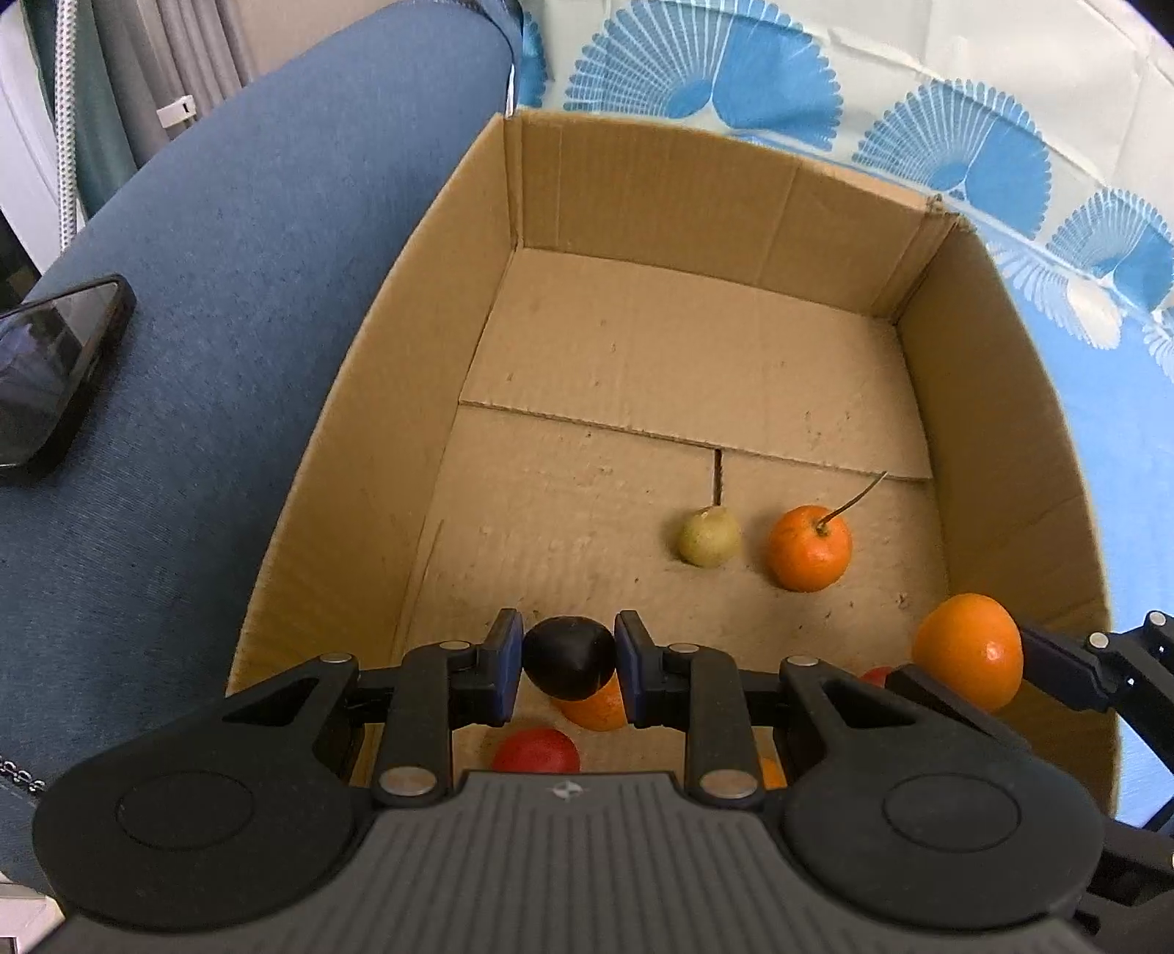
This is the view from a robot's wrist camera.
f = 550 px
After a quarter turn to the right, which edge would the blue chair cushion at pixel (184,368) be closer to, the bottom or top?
Top.
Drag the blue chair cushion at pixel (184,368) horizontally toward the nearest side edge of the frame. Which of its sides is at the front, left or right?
Left.
